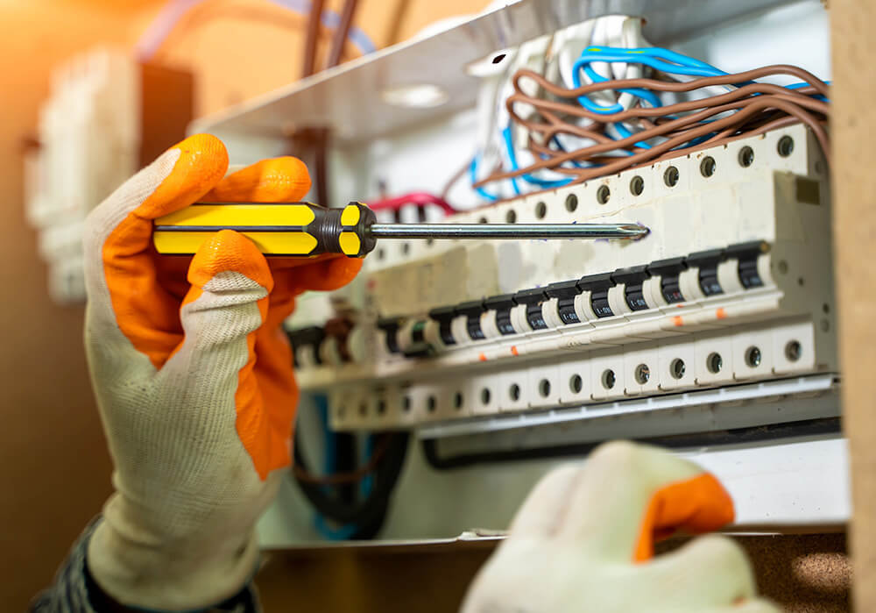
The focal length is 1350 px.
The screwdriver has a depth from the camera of 52 centimetres.
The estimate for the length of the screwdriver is 19 centimetres.
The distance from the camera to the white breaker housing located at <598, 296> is 54 centimetres.
